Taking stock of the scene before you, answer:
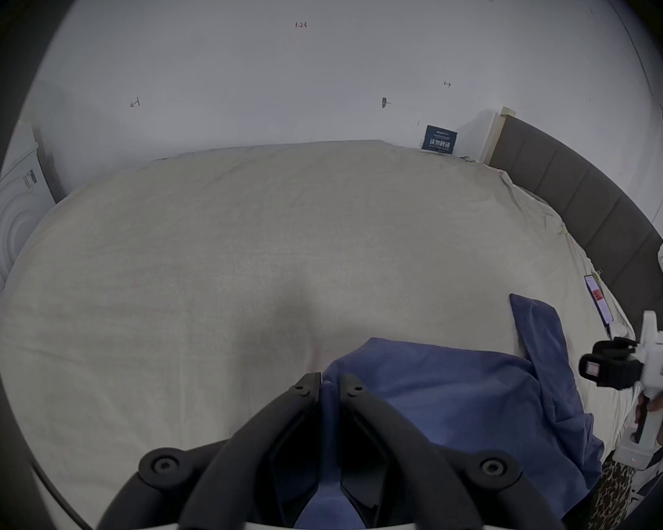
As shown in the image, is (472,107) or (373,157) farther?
(472,107)

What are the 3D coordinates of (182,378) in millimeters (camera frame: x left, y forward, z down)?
(159, 185, 119)

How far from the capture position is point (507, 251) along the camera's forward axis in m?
0.396

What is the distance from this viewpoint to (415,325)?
26.2 centimetres

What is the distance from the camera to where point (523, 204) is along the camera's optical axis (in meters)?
0.586

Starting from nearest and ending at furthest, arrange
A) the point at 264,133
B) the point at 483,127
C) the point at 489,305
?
the point at 489,305 → the point at 264,133 → the point at 483,127

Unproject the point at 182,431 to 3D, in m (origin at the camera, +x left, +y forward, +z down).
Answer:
(0.148, 0.148, 0.162)

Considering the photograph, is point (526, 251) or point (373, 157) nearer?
point (526, 251)

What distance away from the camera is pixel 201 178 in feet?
1.616

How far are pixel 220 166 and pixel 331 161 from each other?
12.46 inches

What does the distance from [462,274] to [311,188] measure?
342 mm

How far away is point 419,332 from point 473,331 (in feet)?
0.285

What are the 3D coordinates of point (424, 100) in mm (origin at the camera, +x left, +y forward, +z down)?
(-384, 731, -695)

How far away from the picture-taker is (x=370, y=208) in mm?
434

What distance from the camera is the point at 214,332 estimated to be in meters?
0.228

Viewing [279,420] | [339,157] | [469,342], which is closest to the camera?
[279,420]

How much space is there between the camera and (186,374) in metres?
0.189

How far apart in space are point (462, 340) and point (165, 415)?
14.24 inches

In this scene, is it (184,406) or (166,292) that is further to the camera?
(166,292)

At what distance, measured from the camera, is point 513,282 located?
334 millimetres

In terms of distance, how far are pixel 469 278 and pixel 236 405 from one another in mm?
372

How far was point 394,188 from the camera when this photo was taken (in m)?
0.513
